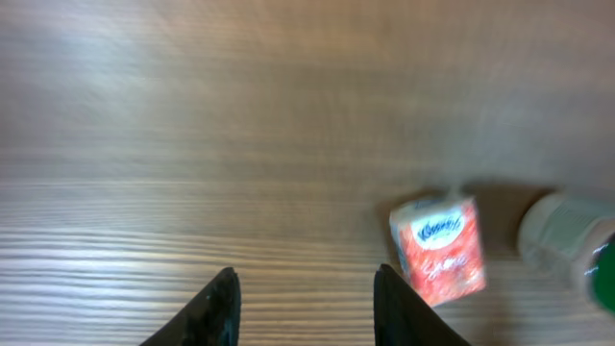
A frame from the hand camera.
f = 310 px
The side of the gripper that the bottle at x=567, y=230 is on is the right.
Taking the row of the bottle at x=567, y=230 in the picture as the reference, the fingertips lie below it.
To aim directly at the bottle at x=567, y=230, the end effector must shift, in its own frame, down.
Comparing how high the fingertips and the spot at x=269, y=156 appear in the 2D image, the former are lower.
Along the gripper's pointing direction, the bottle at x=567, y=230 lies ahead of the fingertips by 4.0 in.
